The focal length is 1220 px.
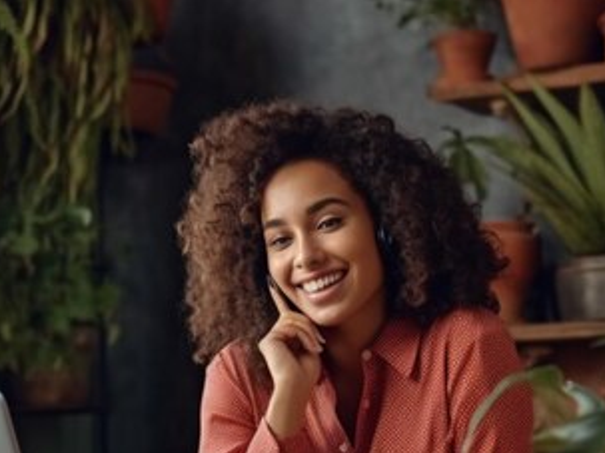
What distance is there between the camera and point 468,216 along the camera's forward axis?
2104 millimetres

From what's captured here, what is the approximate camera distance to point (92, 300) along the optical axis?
2.65 m

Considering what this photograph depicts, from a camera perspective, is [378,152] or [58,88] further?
[58,88]

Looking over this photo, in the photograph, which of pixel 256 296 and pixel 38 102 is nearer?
pixel 256 296

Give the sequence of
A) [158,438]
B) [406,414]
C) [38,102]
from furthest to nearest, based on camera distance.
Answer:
1. [158,438]
2. [38,102]
3. [406,414]

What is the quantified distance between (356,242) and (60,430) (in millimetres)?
1324

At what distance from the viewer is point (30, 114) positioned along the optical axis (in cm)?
260

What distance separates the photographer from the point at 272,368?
5.79ft

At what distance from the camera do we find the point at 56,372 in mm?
2652

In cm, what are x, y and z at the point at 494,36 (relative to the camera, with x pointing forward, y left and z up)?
(293, -45, 45)

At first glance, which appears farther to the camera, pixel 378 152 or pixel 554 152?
pixel 554 152

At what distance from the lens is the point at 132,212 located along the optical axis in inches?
129

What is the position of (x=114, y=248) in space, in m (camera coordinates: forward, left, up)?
(3.17, 0.49, -0.06)

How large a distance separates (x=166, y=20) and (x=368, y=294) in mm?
1372

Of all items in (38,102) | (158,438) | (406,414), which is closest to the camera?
(406,414)

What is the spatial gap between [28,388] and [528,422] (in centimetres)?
129

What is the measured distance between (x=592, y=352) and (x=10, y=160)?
141 centimetres

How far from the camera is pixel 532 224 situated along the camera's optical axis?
9.36 feet

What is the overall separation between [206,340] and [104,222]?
112 centimetres

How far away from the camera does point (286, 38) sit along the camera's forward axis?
335 centimetres

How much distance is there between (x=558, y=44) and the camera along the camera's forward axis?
2.82 metres

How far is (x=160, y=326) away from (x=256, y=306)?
1288 millimetres

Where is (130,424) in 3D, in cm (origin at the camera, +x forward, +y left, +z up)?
(323, 46, -53)
